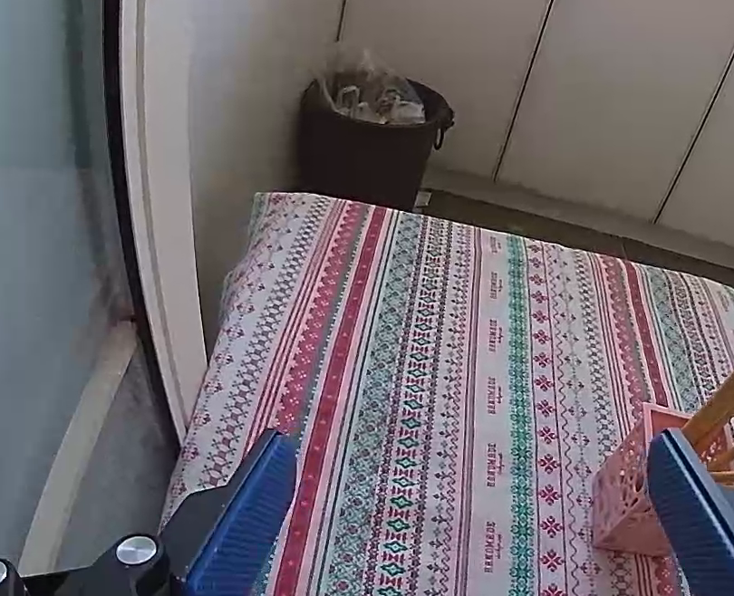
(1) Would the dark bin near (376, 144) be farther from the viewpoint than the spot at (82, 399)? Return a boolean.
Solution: true
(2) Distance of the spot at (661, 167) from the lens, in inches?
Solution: 42.9in
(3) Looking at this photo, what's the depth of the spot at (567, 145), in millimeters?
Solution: 1109mm
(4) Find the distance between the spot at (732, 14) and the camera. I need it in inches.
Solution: 32.5in
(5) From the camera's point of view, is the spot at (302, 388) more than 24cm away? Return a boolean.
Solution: true
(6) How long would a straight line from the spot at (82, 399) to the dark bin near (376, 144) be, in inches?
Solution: 29.2in
